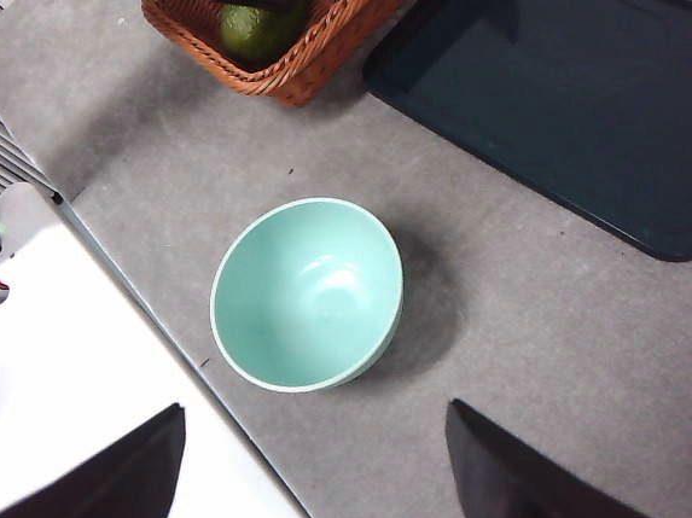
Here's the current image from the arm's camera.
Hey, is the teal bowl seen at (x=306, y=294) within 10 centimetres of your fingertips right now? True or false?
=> false
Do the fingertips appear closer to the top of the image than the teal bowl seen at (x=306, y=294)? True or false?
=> false
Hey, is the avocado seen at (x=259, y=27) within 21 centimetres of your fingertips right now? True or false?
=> false
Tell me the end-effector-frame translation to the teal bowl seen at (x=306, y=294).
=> left by 0.7 centimetres, then down by 6.4 centimetres, then forward by 23.6 centimetres
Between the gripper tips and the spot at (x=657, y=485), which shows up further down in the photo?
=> the spot at (x=657, y=485)
